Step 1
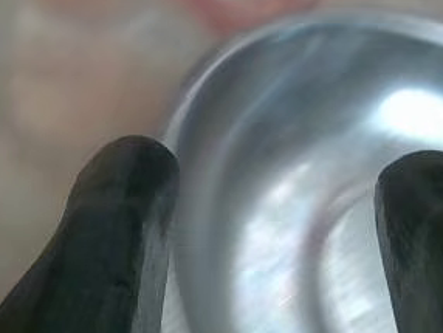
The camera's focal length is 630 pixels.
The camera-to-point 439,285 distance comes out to 7 cm.
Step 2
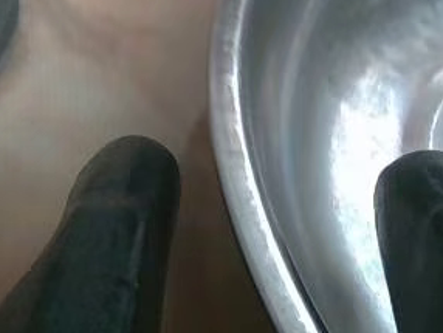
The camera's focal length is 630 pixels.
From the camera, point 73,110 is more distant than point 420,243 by 5 cm.
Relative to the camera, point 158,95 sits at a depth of 13 cm.
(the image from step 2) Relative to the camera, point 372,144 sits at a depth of 14 cm.
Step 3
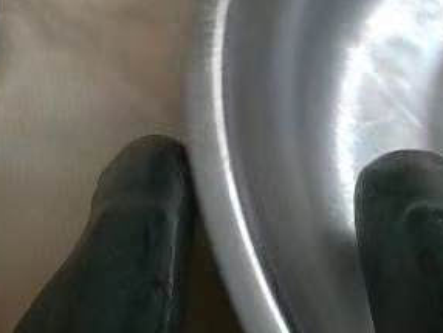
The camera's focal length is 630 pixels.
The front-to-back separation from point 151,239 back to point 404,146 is 5 cm.
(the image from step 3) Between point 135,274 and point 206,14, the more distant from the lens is point 206,14.
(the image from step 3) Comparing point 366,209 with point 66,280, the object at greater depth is point 366,209.
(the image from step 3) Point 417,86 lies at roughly 13 cm from the camera.
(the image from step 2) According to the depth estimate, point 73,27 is 14 cm from the camera.
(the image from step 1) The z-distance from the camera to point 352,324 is 16 cm.
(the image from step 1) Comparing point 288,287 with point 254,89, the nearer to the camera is point 288,287.
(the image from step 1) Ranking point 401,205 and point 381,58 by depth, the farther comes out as point 381,58.
